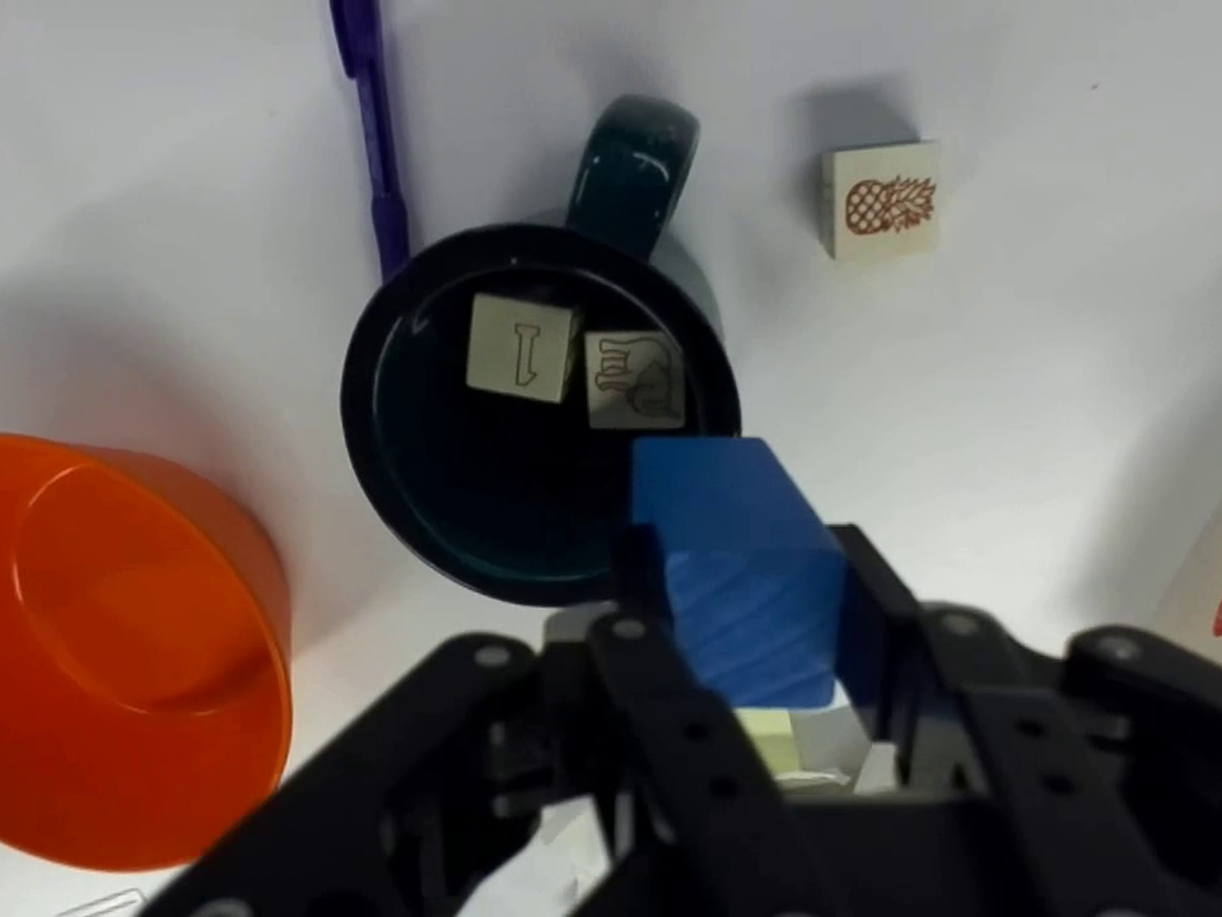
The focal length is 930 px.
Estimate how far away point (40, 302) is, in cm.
35.1
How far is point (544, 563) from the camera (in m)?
0.27
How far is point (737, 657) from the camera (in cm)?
15.6
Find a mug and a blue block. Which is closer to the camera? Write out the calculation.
Mug: at (490, 473), depth ≈ 29.7 cm
Blue block: at (745, 539), depth ≈ 15.5 cm
Compare the depths: 15.5 < 29.7
Closer: blue block
